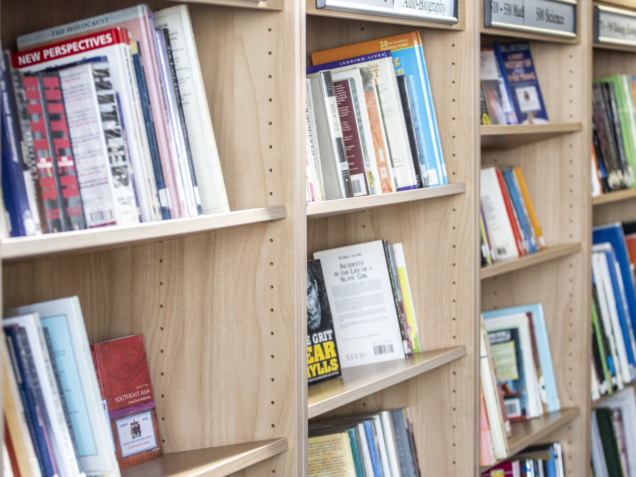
Could you estimate how far point x=97, y=340 is from the camera, in meters? A rough figure will do. Answer: Point x=97, y=340 appears at a camera distance of 1.6 m.
Could you estimate how far the blue book at x=13, y=161 is from the camera, in meters? A rough figure will do. Answer: The blue book at x=13, y=161 appears at a camera distance of 1.3 m.
Could you estimate how far the hardcover book at x=128, y=398 is from the camera, in meters? A rough figure will do. Answer: The hardcover book at x=128, y=398 appears at a camera distance of 1.6 m.
Could you estimate how far point x=339, y=142 is from the camera, in meters? A rough figure will do. Answer: Point x=339, y=142 appears at a camera distance of 1.7 m.
Could you estimate how far point x=135, y=17 is from the camera, in meters? A rough figure will do. Answer: Point x=135, y=17 appears at a camera distance of 1.4 m.
Could you estimate how far the white book at x=195, y=108 is from the camera, in meters? A rough figure will do. Answer: The white book at x=195, y=108 appears at a camera distance of 1.5 m.
what depth is point x=219, y=57 at
Report lengths in meters. A rough figure will do. Answer: The z-distance from the camera to point x=219, y=57 is 1.6 m.
Between the blue book at x=13, y=161 and the white book at x=195, y=108, how far is it, in meters? A rough figure will do. Answer: Measured in 3D, the distance from the white book at x=195, y=108 to the blue book at x=13, y=161 is 0.3 m.
